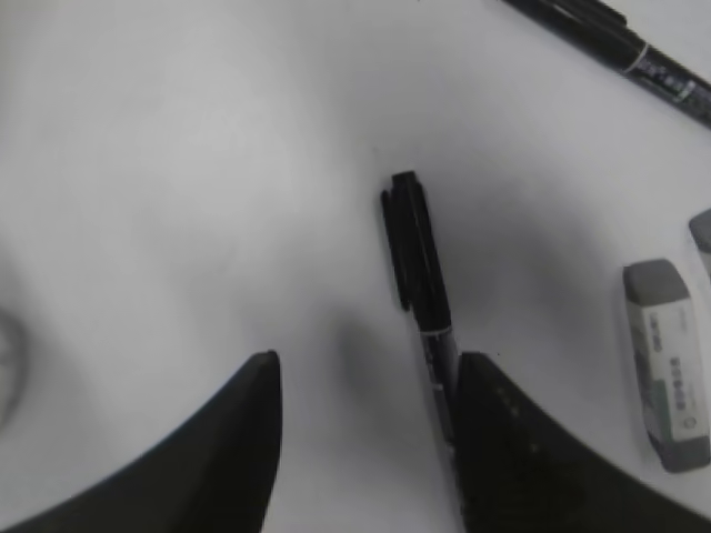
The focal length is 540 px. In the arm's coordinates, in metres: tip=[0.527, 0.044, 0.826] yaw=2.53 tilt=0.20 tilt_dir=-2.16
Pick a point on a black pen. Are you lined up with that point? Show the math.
Black pen: pixel (589, 22)
Where the gripper would land: (364, 314)
Offset right in the image ≈ 0.064 m
Offset up in the image ≈ 0.089 m
Image right, in the arm's axes = (cos(yaw), sin(yaw)) = (cos(2.53), sin(2.53)) = (-0.819, 0.574)
Image up, in the arm's axes = (-sin(yaw), cos(yaw)) = (-0.574, -0.819)
Move = offset right × image right + offset up × image up = 0.064 × (-0.819, 0.574) + 0.089 × (-0.574, -0.819) = (-0.104, -0.036) m
Target = tip + move = (0.527, 0.044) + (-0.104, -0.036) = (0.423, 0.008) m
Length of the move = √((-0.104)² + (-0.036)²) = 0.110 m
Lined up (within 0.02 m)? 0.110 ≥ 0.02, so no
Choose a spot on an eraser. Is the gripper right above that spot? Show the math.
Eraser: pixel (660, 308)
Where the gripper would land: (364, 314)
Offset right in the image ≈ 0.094 m
Offset up in the image ≈ 0.004 m
Image right, in the arm's axes = (cos(yaw), sin(yaw)) = (cos(2.53), sin(2.53)) = (-0.819, 0.574)
Image up, in the arm's axes = (-sin(yaw), cos(yaw)) = (-0.574, -0.819)
Move = offset right × image right + offset up × image up = 0.094 × (-0.819, 0.574) + 0.004 × (-0.574, -0.819) = (-0.079, 0.051) m
Target = tip + move = (0.527, 0.044) + (-0.079, 0.051) = (0.448, 0.095) m
Length of the move = √((-0.079)² + 0.051²) = 0.094 m
Lined up (within 0.02 m)? 0.094 ≥ 0.02, so no
